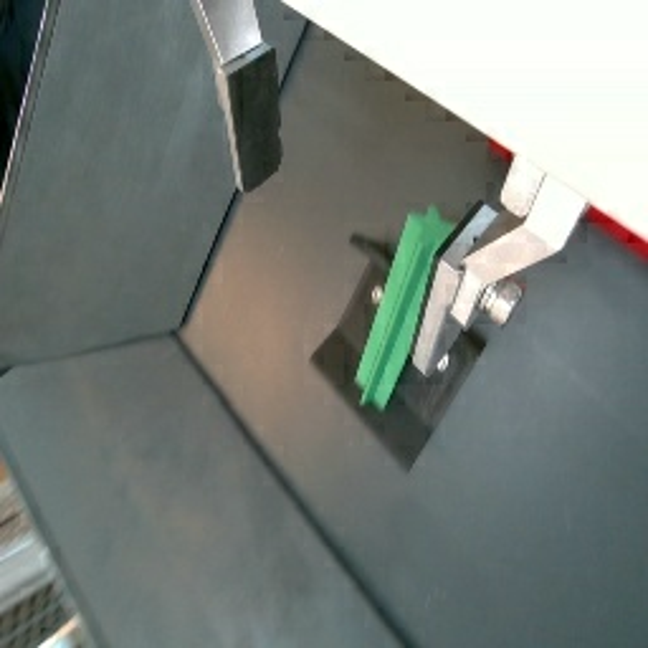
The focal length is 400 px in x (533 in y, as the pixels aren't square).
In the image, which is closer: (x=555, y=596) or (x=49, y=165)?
(x=555, y=596)

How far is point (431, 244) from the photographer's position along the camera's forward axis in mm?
253

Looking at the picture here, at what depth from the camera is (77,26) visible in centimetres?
36.9

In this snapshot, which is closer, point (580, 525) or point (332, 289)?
point (580, 525)

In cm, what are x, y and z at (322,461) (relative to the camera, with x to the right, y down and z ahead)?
(0.6, 11.1, 42.5)

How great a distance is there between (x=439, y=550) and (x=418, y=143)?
0.288 m

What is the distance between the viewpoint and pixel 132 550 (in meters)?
0.405

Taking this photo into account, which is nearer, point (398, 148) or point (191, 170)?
point (398, 148)

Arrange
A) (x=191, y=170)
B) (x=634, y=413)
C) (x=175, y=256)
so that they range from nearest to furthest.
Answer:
(x=634, y=413) < (x=191, y=170) < (x=175, y=256)

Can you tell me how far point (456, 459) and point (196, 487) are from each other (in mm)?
275

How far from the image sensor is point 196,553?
40.8cm

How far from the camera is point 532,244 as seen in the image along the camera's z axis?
0.097m

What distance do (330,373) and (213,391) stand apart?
178 millimetres

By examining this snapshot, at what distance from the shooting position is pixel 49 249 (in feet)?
1.437

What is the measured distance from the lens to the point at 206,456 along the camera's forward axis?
0.448 m

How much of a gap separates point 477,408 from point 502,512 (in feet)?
0.234

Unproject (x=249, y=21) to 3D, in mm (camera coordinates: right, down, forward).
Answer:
(-22, -74, 128)

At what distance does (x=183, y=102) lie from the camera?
40.8cm

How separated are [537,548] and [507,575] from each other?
3.3 cm

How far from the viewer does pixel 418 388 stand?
1.207ft

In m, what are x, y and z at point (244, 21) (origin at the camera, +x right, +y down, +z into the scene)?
(-0.023, -0.074, 0.127)

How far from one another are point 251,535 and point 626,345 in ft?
1.193

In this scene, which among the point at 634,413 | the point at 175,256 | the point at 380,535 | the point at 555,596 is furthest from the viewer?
the point at 175,256
